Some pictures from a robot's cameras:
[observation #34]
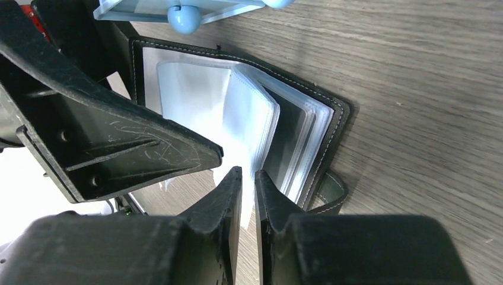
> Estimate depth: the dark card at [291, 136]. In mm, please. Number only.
149
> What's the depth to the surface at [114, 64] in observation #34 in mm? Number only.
182
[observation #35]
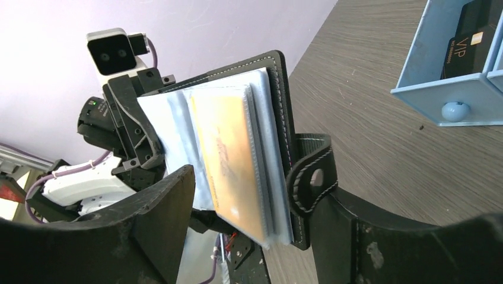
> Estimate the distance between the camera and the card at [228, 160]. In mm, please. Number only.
146
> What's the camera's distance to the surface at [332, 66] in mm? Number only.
502
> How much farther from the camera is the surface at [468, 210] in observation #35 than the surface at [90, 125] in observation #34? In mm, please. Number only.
85
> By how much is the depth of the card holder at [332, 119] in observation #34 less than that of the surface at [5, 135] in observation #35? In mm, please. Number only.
549
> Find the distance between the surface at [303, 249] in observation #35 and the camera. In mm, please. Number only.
131
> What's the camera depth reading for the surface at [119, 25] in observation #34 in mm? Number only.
168
